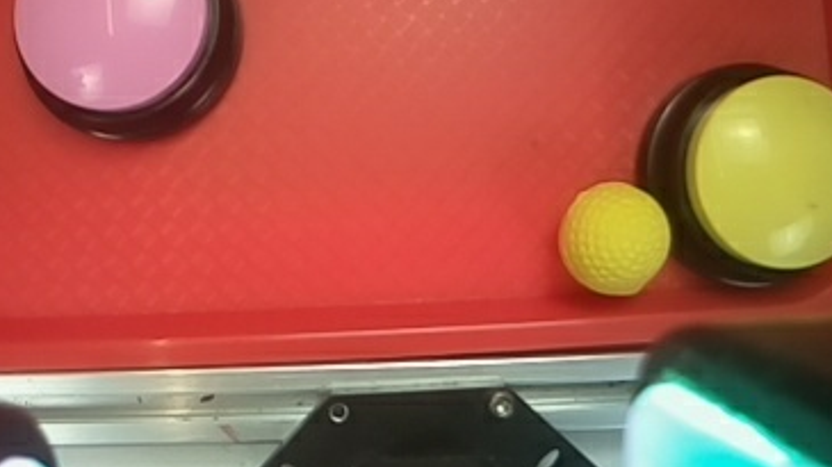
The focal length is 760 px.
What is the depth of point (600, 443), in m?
0.282
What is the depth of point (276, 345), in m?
0.278
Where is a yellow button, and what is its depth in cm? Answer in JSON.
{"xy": [778, 171], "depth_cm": 25.7}
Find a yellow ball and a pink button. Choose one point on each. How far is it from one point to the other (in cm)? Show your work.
Yellow ball: at (612, 240), depth ~ 26.5 cm
Pink button: at (115, 23), depth ~ 25.9 cm
Gap in the image plane ~ 19.0 cm
Depth gap = 26.5 - 25.9 = 0.6 cm
Straight-line distance = sqrt(gap in the image plane**2 + depth gap**2) = sqrt(19.0**2 + 0.6**2) = 19.0 cm
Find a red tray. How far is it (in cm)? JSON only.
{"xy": [345, 285], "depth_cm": 28.9}
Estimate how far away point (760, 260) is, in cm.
25.9
